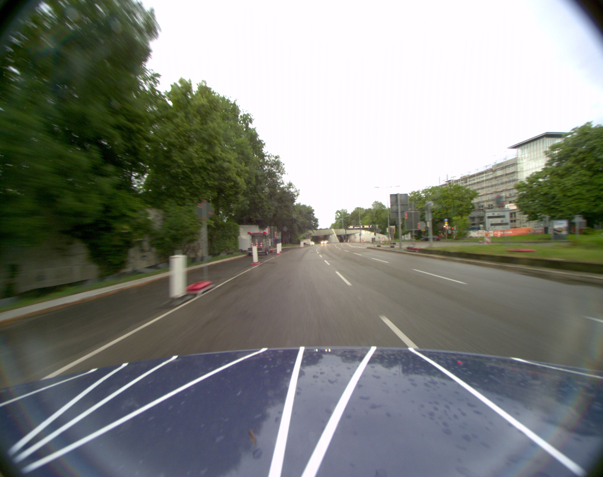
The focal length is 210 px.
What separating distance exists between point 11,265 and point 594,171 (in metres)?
58.2

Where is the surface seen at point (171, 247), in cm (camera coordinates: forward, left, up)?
(1278, 791, -40)

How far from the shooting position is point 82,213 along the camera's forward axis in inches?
340

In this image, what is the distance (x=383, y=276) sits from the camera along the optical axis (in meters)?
9.54

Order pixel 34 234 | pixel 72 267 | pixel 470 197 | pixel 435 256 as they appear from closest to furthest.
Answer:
pixel 34 234, pixel 72 267, pixel 435 256, pixel 470 197

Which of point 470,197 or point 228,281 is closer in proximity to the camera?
point 228,281

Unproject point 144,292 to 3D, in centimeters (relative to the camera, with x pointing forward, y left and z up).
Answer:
(765, 573, -186)

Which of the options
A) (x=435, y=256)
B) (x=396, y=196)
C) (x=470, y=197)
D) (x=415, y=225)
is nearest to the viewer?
(x=435, y=256)

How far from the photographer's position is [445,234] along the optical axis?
59254mm

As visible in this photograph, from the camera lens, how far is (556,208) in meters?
31.1

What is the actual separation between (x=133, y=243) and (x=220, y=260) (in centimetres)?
735

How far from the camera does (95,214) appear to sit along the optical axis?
32.5 feet

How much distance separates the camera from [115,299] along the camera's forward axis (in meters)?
6.73

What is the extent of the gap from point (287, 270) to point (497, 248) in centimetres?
1478

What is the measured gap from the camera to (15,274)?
8310 millimetres

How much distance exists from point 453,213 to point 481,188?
2142cm

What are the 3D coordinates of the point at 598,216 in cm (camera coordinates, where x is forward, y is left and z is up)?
(2980, -4159, 345)

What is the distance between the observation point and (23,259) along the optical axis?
8659 millimetres

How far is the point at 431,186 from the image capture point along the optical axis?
59.1 meters

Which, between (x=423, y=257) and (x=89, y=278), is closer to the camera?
(x=89, y=278)

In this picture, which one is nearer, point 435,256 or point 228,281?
point 228,281

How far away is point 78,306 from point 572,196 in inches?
2070

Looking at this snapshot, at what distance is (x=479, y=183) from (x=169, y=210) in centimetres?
8033
